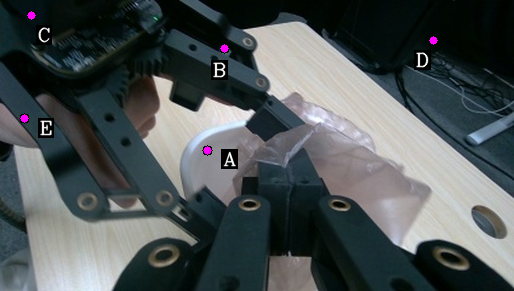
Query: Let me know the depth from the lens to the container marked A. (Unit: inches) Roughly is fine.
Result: 7 in
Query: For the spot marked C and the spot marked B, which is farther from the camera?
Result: The spot marked B
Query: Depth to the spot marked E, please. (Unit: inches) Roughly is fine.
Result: 3 in
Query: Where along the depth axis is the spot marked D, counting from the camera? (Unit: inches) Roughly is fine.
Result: 71 in
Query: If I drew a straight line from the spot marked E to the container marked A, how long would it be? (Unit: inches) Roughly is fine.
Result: 5 in
